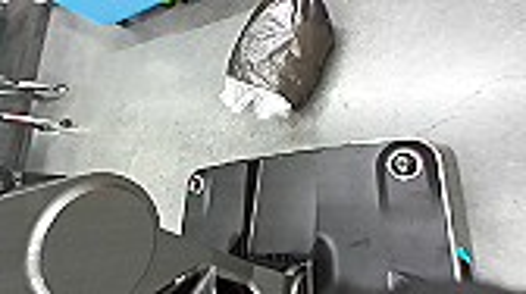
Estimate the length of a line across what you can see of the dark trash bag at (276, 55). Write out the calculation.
Physical size ≈ 26.1 cm
Edge pixels: (240, 44), (320, 70)
Apparent size = √((320 - 240)² + (70 - 44)²) = 84 px
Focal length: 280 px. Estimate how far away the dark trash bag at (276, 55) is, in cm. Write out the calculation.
Distance = focal length × physical size / apparent size = 280 × 26.1 / 84 = 87.0 cm
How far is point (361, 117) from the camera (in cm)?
84.4
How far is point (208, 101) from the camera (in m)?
1.245
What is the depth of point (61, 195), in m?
0.246
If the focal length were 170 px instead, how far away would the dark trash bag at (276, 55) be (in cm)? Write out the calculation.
Distance = focal length × physical size / apparent size = 170 × 26.1 / 84 = 52.8 cm
